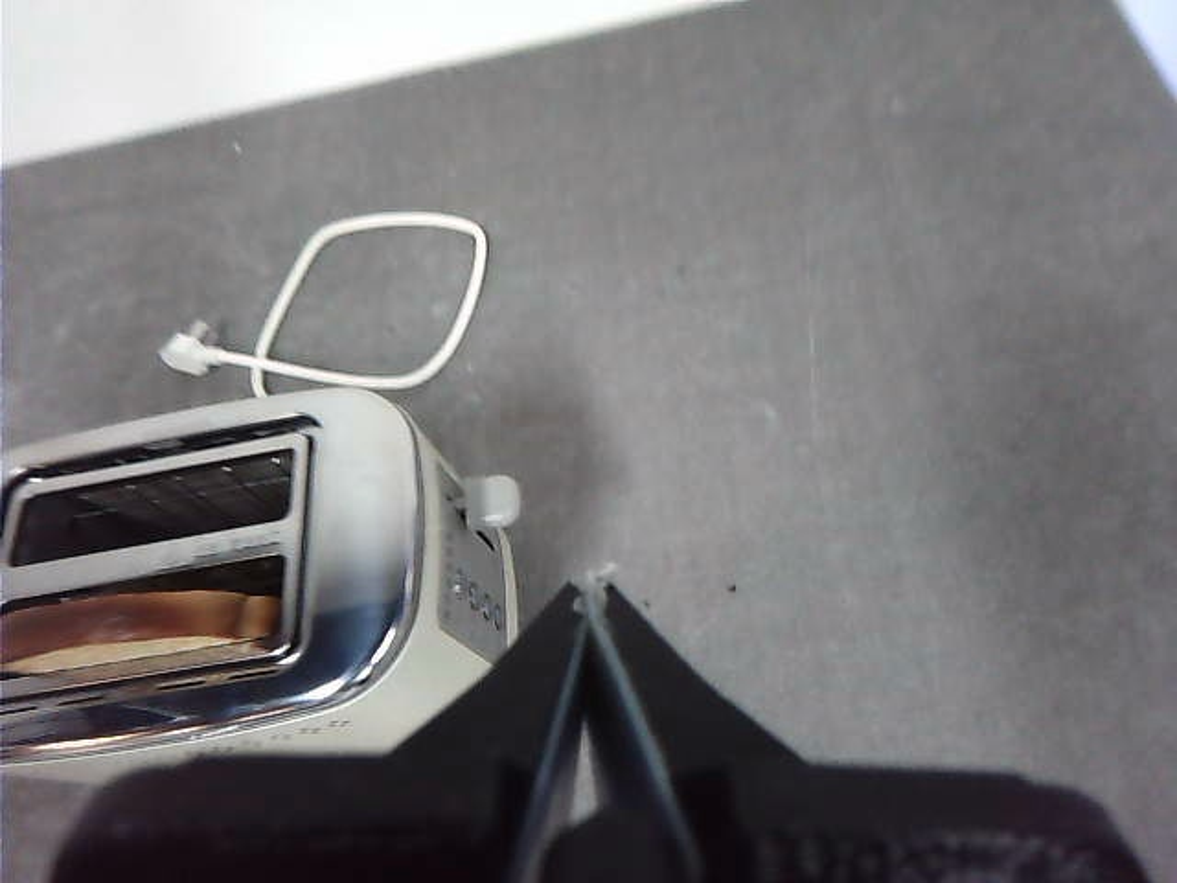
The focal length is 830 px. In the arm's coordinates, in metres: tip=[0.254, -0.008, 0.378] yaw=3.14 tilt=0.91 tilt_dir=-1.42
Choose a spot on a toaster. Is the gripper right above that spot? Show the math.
Toaster: at (271, 574)
Going straight down, the gripper lands at: (725, 823)
Offset right in the image: about -0.183 m
Offset up in the image: about 0.087 m
Image right, in the arm's axes = (cos(yaw), sin(yaw)) = (cos(3.14), sin(3.14)) = (-1.000, 0.002)
Image up, in the arm's axes = (-sin(yaw), cos(yaw)) = (-0.002, -1.000)
Move = offset right * image right + offset up * image up = -0.183 * (-1.000, 0.002) + 0.087 * (-0.002, -1.000) = (0.183, -0.087) m
New position = tip + move = (0.254, -0.008) + (0.183, -0.087) = (0.437, -0.095) m
Length of the move = sqrt(0.183^2 + (-0.087)^2) = 0.203 m
Lined up (within 0.02 m)? 0.203 >= 0.02, so no
